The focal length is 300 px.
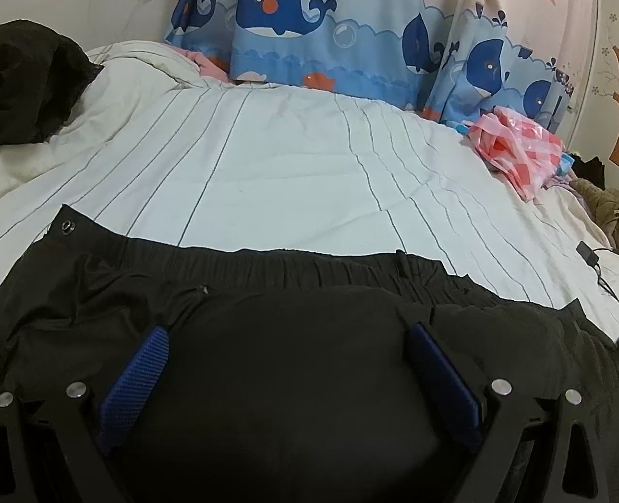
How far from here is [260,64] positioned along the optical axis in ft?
2.395

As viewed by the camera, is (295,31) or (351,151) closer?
(351,151)

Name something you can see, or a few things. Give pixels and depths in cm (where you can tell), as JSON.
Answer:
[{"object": "snap button", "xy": [68, 226]}, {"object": "whale curtain", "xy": [287, 19], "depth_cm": 66.4}, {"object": "pink checked bag", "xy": [517, 148], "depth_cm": 59.9}, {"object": "white striped bed", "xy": [287, 173], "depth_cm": 43.3}, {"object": "large black garment", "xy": [201, 307]}]

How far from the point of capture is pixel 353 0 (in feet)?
2.105

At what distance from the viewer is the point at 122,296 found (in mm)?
158

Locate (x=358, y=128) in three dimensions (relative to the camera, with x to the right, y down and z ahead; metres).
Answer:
(0.114, -0.277, 0.617)

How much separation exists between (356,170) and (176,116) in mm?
380

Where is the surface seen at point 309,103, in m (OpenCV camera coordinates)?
(0.004, -0.372, 0.675)

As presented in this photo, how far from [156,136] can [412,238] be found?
460 millimetres

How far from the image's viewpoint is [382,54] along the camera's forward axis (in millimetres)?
766

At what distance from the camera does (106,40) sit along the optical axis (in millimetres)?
673

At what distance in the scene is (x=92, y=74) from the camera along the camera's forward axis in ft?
1.283

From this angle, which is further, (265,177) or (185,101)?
(185,101)

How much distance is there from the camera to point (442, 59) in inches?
32.25

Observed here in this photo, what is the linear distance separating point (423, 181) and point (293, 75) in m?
0.546

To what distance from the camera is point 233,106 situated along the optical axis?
22.79 inches

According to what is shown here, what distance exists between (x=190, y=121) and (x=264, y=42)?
1.353ft

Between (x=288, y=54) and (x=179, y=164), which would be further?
(x=288, y=54)
